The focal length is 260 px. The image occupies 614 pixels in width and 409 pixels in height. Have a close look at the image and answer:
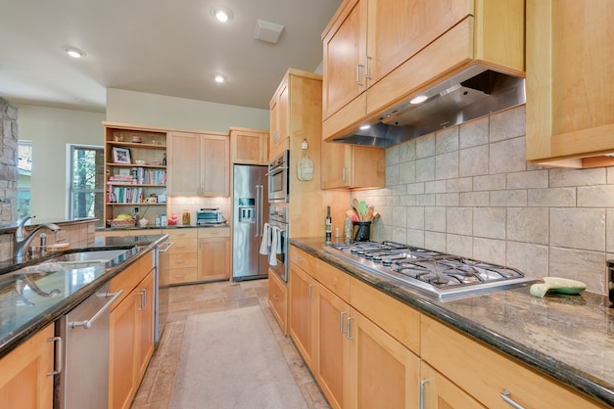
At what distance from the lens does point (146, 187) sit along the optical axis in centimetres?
420

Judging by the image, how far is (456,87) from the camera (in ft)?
3.62

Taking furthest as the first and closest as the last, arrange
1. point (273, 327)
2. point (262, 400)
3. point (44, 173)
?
point (44, 173), point (273, 327), point (262, 400)

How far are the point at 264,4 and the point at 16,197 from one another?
4465 millimetres

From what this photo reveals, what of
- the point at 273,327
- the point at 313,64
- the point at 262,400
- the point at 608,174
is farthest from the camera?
the point at 313,64

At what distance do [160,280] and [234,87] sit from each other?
3.04 meters

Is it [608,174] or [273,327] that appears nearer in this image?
[608,174]

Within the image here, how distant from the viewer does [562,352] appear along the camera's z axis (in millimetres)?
520

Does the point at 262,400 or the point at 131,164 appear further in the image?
the point at 131,164

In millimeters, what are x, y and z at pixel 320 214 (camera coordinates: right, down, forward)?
(127, 93, 2322)

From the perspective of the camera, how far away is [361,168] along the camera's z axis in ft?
6.39

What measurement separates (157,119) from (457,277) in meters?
4.77

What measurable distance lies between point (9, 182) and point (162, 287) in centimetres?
333

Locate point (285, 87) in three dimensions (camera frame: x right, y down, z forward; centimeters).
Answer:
(-20, -108, 236)

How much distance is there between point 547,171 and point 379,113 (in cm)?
75

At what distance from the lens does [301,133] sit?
2268 mm

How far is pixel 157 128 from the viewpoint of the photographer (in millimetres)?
3895

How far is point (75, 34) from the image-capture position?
276 cm

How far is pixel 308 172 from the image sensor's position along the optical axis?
7.41ft

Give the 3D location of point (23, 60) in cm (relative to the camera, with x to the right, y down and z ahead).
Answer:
(-359, -183, 325)

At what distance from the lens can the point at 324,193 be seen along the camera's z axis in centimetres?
234

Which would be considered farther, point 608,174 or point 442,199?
point 442,199

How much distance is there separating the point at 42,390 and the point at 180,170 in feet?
11.9
